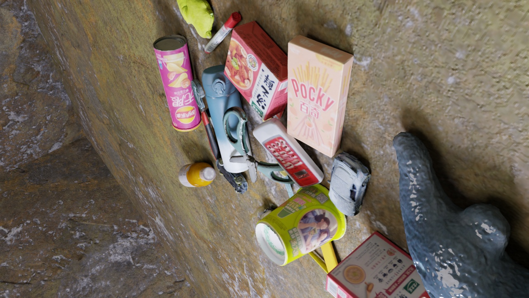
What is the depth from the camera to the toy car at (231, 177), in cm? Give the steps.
Edges: (218, 159), (245, 191)
Real size across the line of sight ≈ 10.0 cm
Size in pixels = √((245 − 218)² + (191 − 159)²) = 42 px
Focal length ≈ 380 px
Distance = focal length × real size / size in pixels = 380 × 10.0 / 42 = 90.5 cm
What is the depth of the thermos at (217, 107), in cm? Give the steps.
Edges: (215, 65), (239, 173)
Real size across the line of sight ≈ 21.2 cm
Size in pixels = √((239 − 215)² + (173 − 65)²) = 111 px
Distance = focal length × real size / size in pixels = 380 × 21.2 / 111 = 72.6 cm
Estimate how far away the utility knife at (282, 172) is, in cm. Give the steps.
Edges: (274, 116), (289, 197)
Real size across the line of sight ≈ 15.0 cm
Size in pixels = √((289 − 274)² + (197 − 116)²) = 82 px
Distance = focal length × real size / size in pixels = 380 × 15.0 / 82 = 69.5 cm
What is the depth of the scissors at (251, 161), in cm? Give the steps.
Edges: (234, 106), (290, 185)
Real size across the line of sight ≈ 17.3 cm
Size in pixels = √((290 − 234)² + (185 − 106)²) = 97 px
Distance = focal length × real size / size in pixels = 380 × 17.3 / 97 = 67.8 cm
